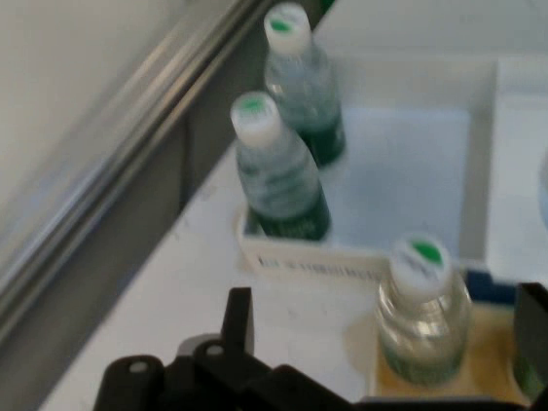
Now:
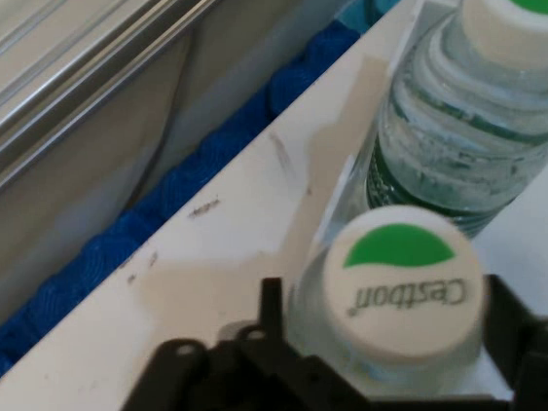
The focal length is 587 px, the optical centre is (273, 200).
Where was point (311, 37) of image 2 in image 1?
hidden
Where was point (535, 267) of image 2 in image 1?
[386, 179]
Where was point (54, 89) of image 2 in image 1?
[120, 156]
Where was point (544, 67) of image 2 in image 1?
[305, 63]
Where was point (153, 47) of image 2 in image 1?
[167, 126]
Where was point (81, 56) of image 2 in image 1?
[131, 136]
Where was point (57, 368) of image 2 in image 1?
[150, 289]
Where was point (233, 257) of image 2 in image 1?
[230, 215]
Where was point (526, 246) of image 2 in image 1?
[379, 171]
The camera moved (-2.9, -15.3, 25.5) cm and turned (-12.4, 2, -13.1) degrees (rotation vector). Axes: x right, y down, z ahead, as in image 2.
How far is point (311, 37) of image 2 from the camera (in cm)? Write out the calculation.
Match in image 1: hidden, so can't triangulate
Depth: about 57.8 cm
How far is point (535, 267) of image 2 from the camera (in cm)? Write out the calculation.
Match in image 1: (386, 179)
Lens distortion: small
With the camera's turn undone = (386, 179) rotated by (12.4, -2, 13.1) degrees = (384, 75)
Shift in y = 75 - 267 = -192 px
Pixels from centre = 75 - 200 = -125 px
Depth = (focal length * move down - pixels from centre * move ahead) / shift = (587 * (-15.3) - (-125) * 25.5) / (-192) = (-8981.1 - (-3187.5)) / (-192) = -5793.6 / (-192) = 30.2 cm
